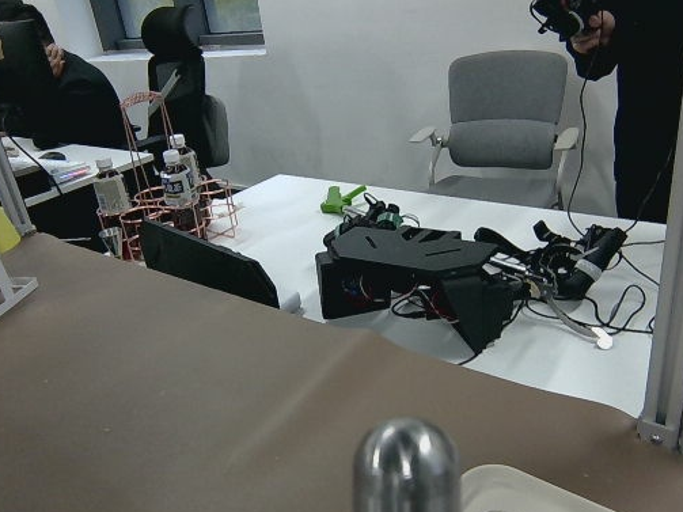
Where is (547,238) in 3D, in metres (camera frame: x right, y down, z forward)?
(0.330, -0.028, 0.999)

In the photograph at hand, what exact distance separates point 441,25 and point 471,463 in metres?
2.379

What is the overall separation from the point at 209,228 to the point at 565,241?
2.615 feet

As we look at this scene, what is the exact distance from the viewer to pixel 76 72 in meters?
2.448

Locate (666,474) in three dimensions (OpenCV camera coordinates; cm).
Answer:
(26.8, 18.0, 50.6)

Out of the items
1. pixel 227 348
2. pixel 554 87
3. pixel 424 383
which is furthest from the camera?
pixel 554 87

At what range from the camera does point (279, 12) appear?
3073 millimetres

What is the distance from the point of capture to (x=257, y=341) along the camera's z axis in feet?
2.568

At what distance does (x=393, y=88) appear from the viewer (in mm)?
2883

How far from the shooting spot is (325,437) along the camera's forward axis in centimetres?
60.8

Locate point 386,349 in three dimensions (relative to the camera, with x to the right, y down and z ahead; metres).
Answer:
(0.052, 0.109, 0.724)

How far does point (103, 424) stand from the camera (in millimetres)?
672

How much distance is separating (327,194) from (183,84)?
147.4 centimetres

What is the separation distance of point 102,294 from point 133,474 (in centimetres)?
43.4

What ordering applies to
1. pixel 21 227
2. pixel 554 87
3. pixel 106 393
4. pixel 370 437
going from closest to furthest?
1. pixel 370 437
2. pixel 106 393
3. pixel 21 227
4. pixel 554 87

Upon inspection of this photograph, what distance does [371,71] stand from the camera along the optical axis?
9.541 ft

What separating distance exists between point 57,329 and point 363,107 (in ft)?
7.689

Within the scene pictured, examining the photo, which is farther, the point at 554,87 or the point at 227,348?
the point at 554,87

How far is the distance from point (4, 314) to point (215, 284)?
0.312m

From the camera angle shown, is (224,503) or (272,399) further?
(272,399)

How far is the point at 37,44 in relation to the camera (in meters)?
1.794

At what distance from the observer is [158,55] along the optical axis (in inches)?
110.69

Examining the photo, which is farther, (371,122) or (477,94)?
(371,122)
